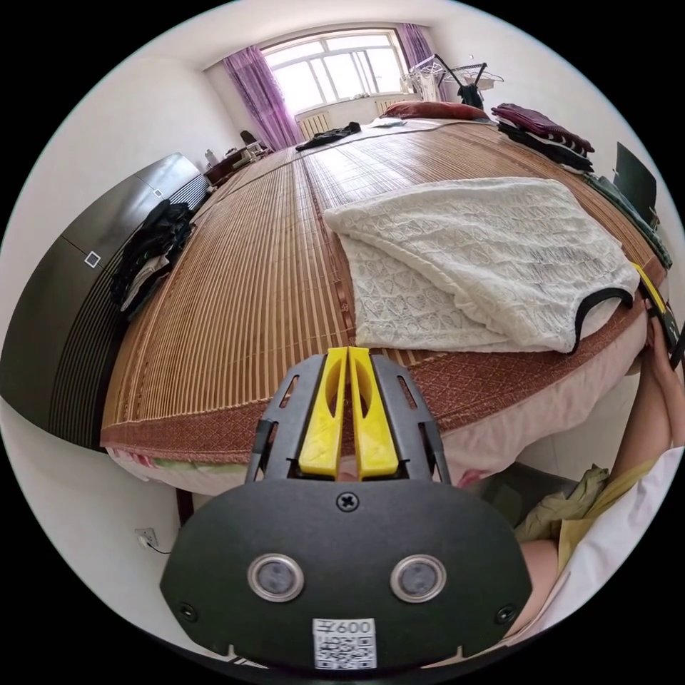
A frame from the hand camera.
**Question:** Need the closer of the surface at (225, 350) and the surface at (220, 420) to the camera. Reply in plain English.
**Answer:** Going with the surface at (220, 420).

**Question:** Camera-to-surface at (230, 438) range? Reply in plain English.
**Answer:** It's 270 millimetres away.

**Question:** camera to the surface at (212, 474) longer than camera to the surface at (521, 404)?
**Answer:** yes

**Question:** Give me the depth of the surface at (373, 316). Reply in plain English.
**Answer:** Looks like 292 millimetres.

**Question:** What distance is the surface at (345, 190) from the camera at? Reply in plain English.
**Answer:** I'd say 521 millimetres.

